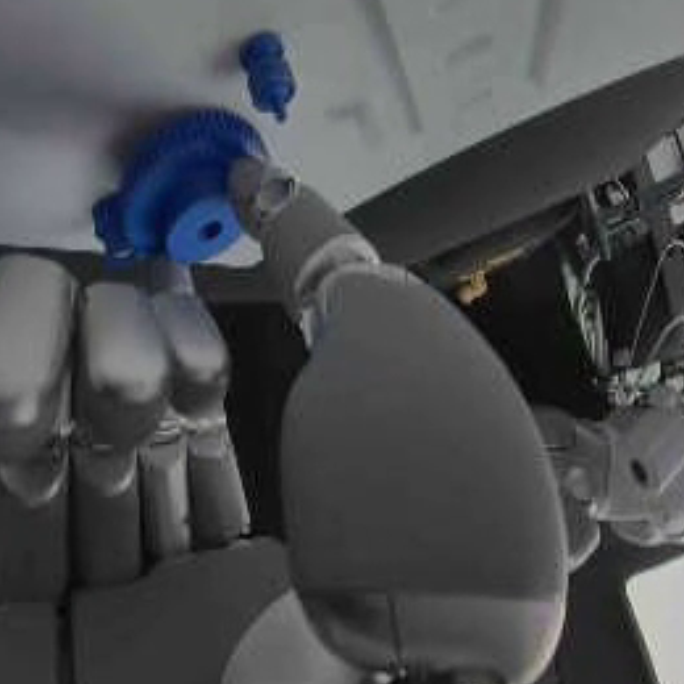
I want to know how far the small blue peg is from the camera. 0.085 m
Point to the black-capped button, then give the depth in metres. not in frame
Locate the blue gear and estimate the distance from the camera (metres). (x=177, y=193), 0.104 m
